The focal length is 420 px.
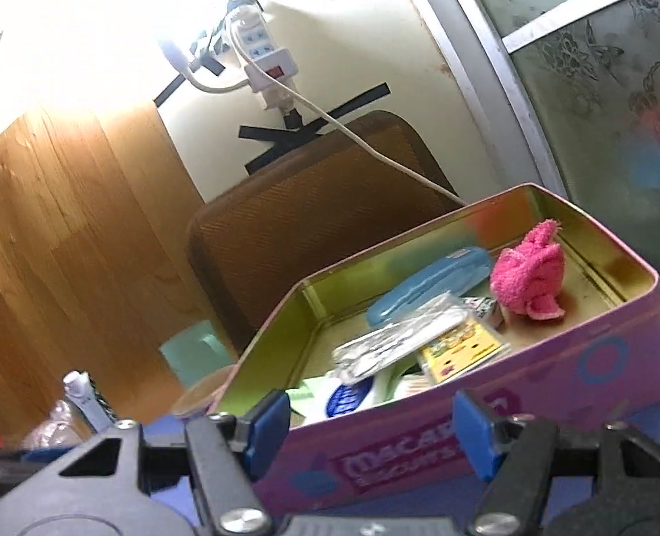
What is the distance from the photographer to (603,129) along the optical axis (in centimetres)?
38.9

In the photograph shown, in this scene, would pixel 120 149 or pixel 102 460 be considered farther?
pixel 120 149

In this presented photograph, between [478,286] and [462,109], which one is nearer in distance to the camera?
[478,286]

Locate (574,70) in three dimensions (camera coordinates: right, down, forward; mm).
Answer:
(263, -226, 384)

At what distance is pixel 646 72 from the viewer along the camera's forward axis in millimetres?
283

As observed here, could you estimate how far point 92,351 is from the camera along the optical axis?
2.021 ft

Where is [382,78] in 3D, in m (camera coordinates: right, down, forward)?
(0.070, -0.274, 0.574)

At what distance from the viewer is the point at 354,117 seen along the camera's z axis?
0.579 metres

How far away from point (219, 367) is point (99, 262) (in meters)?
0.262

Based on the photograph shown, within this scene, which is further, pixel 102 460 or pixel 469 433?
pixel 469 433

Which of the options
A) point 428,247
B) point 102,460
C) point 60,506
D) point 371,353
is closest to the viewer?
point 60,506

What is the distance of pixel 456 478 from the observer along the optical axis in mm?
209

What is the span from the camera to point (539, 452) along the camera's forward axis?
7.2cm

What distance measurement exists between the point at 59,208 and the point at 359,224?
0.462m

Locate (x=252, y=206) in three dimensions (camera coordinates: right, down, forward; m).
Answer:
(-0.104, -0.083, 0.567)

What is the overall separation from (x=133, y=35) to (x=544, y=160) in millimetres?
627

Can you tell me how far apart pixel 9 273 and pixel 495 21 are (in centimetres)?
83.0

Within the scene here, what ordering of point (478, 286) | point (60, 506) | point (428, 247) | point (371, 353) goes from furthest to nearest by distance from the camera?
1. point (428, 247)
2. point (478, 286)
3. point (371, 353)
4. point (60, 506)

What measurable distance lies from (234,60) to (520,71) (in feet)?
1.282

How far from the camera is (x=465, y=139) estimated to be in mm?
596

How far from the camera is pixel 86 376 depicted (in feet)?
1.767

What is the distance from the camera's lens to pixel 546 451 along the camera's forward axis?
0.072m

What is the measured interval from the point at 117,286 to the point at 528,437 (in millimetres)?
637
